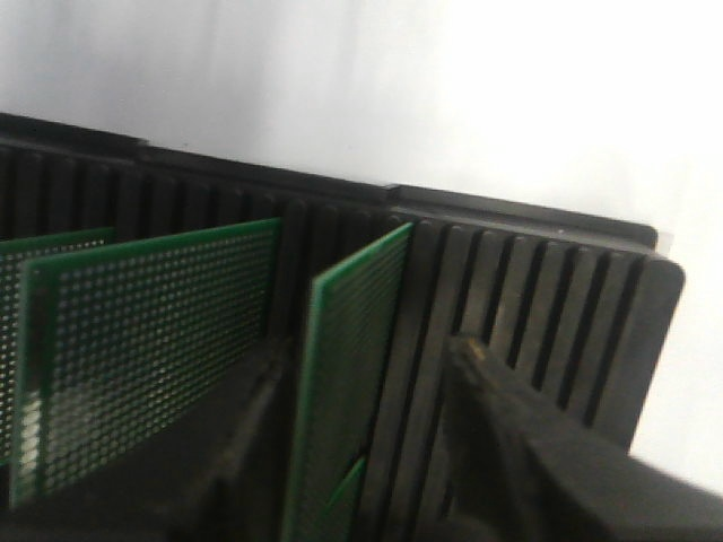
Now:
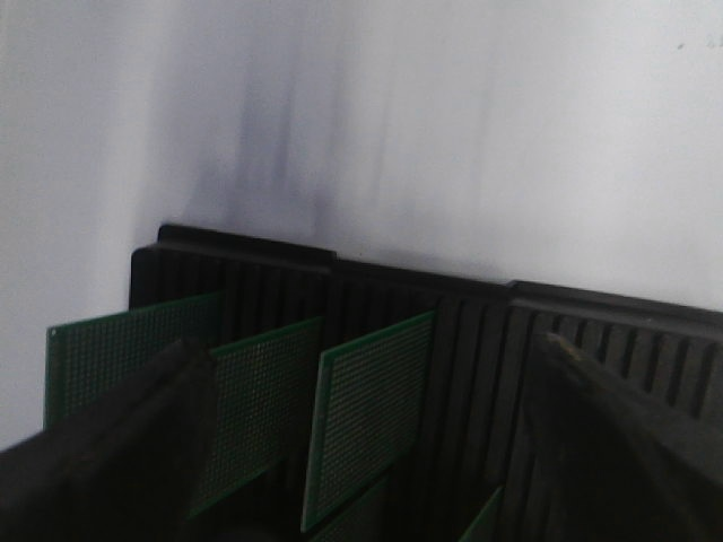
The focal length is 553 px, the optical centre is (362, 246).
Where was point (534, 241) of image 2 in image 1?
[422, 130]
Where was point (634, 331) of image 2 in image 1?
[543, 243]
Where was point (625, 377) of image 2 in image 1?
[529, 304]
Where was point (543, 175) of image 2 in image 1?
[436, 40]
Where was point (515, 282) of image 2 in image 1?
[396, 186]
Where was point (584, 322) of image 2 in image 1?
[481, 231]
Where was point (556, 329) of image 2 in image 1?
[444, 240]
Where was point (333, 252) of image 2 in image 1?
[141, 139]
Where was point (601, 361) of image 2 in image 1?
[500, 283]
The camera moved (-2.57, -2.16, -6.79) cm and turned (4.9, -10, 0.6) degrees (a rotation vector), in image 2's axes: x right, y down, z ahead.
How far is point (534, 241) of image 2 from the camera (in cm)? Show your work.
Same point in image 1: (422, 130)
Lens distortion: small
With the camera's turn undone = (422, 130) rotated by (-4.9, 10, -0.6) degrees = (520, 174)
Parallax in y = 174 − 241 = -67 px
Pixels from centre = 174 − 246 = -72 px
Depth = (focal length × move down − pixels from centre × move ahead) / parallax = (553 × (-2.16) − (-72) × (-6.79)) / (-67) = (-1194.48 − 488.88) / (-67) = -1683.36 / (-67) = 25.1 cm
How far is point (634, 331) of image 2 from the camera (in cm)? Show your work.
Same point in image 1: (543, 243)
Lens distortion: small
With the camera's turn undone = (543, 243) rotated by (-4.9, 10, -0.6) degrees = (659, 290)
Parallax in y = 290 − 331 = -41 px
Pixels from centre = 290 − 246 = 44 px
Depth = (focal length × move down − pixels from centre × move ahead) / parallax = (553 × (-2.16) − 44 × (-6.79)) / (-41) = (-1194.48 − (-298.76)) / (-41) = -895.72 / (-41) = 21.8 cm
